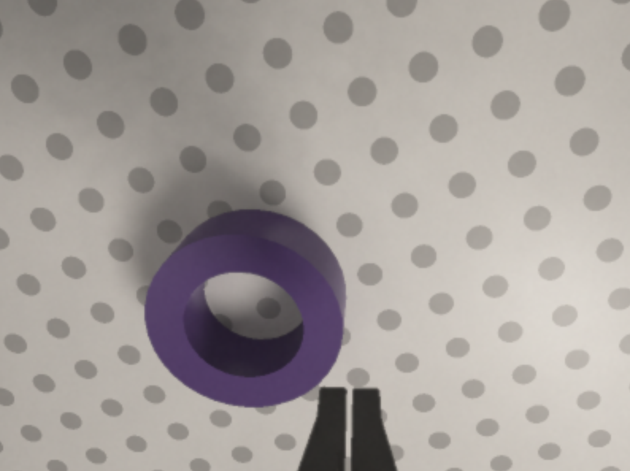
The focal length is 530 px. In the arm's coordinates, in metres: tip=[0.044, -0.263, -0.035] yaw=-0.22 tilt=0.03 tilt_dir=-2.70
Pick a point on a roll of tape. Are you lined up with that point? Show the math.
Roll of tape: pixel (234, 354)
Where the gripper would land: (355, 295)
Error right in the picture ≈ -0.035 m
Error up in the picture ≈ -0.015 m
Picture right, in the arm's axes = (cos(yaw), sin(yaw)) = (cos(-0.22), sin(-0.22)) = (0.976, -0.218)
Picture up, in the arm's axes = (-sin(yaw), cos(yaw)) = (0.218, 0.976)
Move = error right × picture right + error up × picture up = -0.035 × (0.976, -0.218) + (-0.015) × (0.218, 0.976) = (-0.037, -0.007) m
New position = tip + move = (0.044, -0.263) + (-0.037, -0.007) = (0.007, -0.270) m
Length of the move = √((-0.037)² + (-0.007)²) = 0.038 m
Lined up (within 0.02 m)? 0.038 ≥ 0.02, so no
